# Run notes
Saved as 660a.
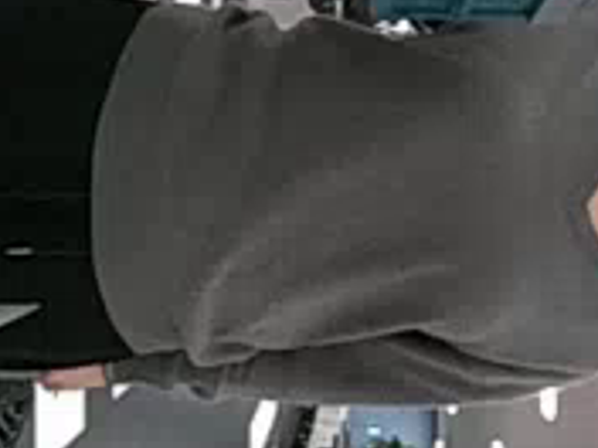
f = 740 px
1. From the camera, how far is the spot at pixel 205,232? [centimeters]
66.9
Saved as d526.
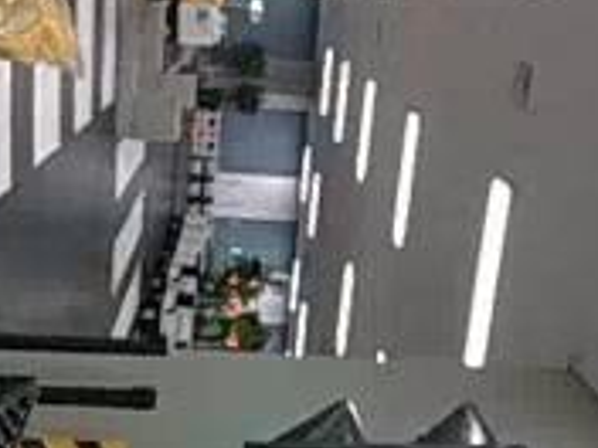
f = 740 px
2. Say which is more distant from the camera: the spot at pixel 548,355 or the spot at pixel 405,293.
spot at pixel 405,293
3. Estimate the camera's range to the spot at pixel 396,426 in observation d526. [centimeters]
285.4
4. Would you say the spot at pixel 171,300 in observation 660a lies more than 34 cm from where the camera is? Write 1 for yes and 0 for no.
1
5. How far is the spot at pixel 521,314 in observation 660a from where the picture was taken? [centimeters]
70.5
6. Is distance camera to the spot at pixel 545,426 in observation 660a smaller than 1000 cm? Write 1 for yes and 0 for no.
1
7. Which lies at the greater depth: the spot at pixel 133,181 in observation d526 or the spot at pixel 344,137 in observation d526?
spot at pixel 344,137 in observation d526
